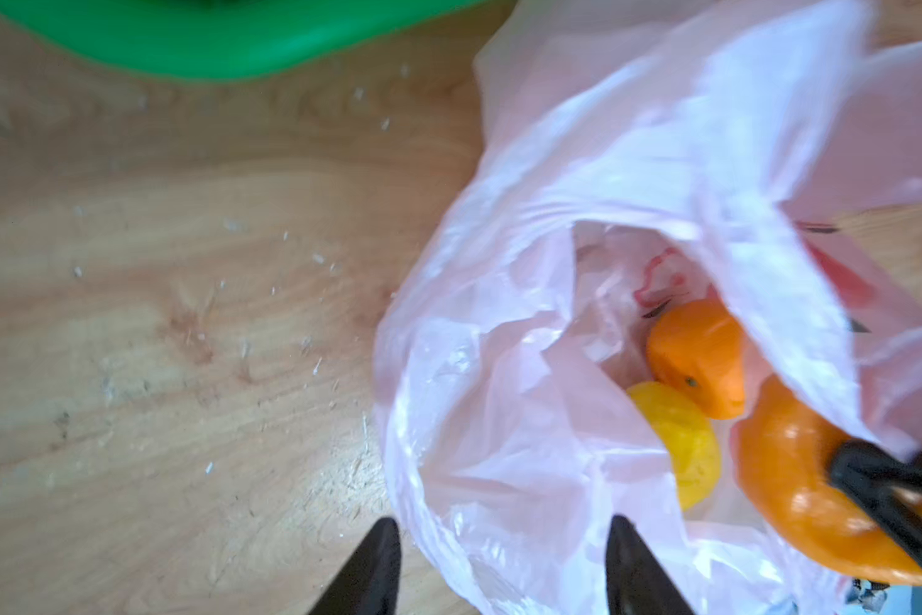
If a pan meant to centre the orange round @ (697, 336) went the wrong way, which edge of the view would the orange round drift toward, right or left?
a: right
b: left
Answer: a
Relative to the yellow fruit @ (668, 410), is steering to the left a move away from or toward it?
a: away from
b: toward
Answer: a
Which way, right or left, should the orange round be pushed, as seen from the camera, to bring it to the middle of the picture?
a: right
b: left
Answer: b
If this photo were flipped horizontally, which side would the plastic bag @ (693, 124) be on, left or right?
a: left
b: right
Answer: a
